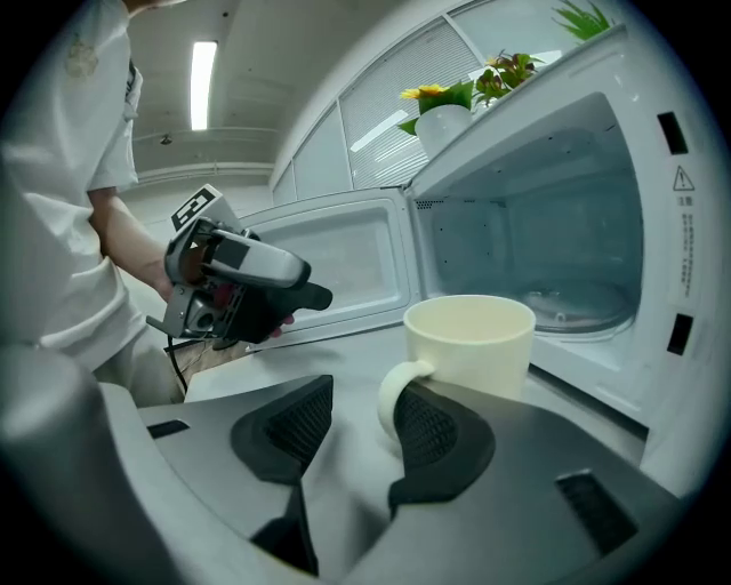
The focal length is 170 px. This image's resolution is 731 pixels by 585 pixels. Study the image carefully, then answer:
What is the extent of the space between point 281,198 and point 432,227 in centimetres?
288.0

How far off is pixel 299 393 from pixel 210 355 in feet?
9.675

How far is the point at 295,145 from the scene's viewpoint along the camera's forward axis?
5.665ft

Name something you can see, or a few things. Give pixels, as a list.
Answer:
- cup (471, 342)

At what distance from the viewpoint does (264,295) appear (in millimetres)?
169

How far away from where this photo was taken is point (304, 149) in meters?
1.624

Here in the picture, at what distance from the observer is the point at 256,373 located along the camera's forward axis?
0.216 m

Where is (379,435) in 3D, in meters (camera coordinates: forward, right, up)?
(0.107, 0.012, -0.109)

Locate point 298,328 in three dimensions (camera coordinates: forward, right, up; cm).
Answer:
(29.1, -11.7, -6.7)

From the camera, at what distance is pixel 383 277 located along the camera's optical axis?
30.5cm

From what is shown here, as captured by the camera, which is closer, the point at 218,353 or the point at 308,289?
the point at 308,289

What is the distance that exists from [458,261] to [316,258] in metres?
0.283

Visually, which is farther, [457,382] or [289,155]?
[289,155]

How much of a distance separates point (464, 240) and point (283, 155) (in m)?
2.877

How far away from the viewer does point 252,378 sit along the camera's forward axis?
0.664ft

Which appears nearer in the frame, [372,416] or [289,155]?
[372,416]

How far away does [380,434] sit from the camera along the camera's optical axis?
10.8 cm

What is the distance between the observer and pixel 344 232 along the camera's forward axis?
0.935 feet
